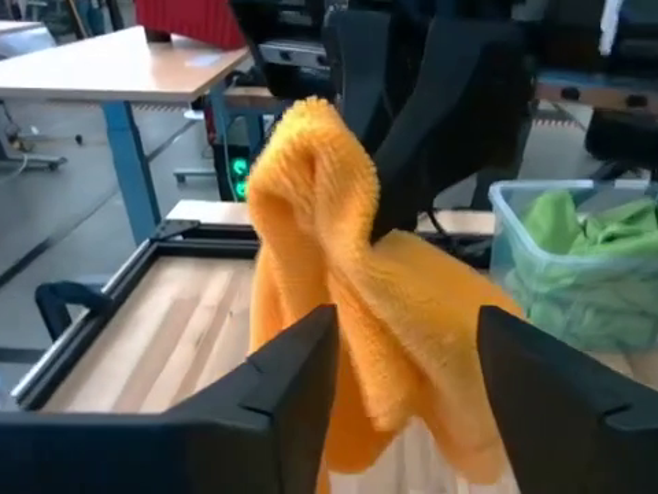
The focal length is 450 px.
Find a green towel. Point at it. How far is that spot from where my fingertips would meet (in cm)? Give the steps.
Where the fingertips would meet: at (414, 328), depth ≈ 11.0 cm
Green towel: at (606, 303), depth ≈ 49.4 cm
Ahead = object depth − fingertip depth = 49.4 − 11.0 = 38.4 cm
Right of the fingertips ≈ 25.1 cm
Down from the fingertips ≈ 4.0 cm
Total distance = √(ahead² + right² + down²) = √(38.4² + 25.1² + 4.0²) = 46.0 cm
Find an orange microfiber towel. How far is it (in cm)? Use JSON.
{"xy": [407, 294], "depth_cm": 11.9}
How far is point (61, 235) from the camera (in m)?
2.360
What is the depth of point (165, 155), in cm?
311.6
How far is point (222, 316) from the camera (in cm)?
57.0
